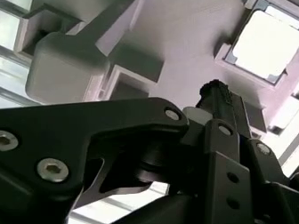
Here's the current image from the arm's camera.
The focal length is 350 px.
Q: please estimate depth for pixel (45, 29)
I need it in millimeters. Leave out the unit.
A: 285
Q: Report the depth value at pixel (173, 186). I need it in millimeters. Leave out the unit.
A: 114
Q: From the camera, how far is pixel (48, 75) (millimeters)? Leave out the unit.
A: 154
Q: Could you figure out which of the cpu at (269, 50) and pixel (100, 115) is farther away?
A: cpu at (269, 50)
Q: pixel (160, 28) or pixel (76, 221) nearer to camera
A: pixel (160, 28)
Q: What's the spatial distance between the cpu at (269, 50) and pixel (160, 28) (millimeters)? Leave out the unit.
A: 85
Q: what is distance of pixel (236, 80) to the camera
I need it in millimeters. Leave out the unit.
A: 291
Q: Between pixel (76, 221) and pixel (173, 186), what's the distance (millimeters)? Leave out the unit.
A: 325
